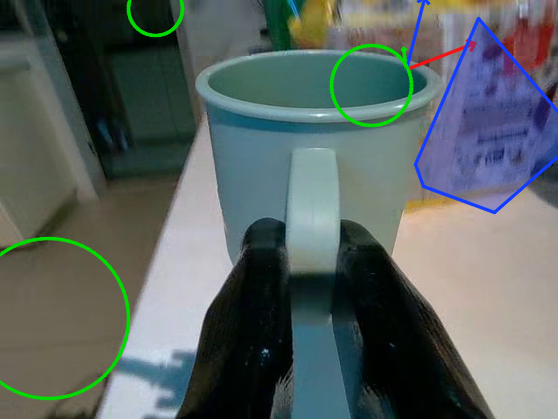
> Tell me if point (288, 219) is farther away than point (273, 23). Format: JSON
{"value": false}
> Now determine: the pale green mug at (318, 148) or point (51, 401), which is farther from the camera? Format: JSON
{"value": "point (51, 401)"}
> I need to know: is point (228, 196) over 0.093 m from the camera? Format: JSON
{"value": true}
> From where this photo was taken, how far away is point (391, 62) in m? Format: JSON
{"value_m": 0.15}
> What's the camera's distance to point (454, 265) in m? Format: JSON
{"value_m": 0.18}
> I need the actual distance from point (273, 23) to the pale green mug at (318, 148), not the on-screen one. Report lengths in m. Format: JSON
{"value_m": 0.20}
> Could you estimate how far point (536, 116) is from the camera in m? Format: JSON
{"value_m": 0.21}
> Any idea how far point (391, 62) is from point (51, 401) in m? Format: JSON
{"value_m": 1.11}
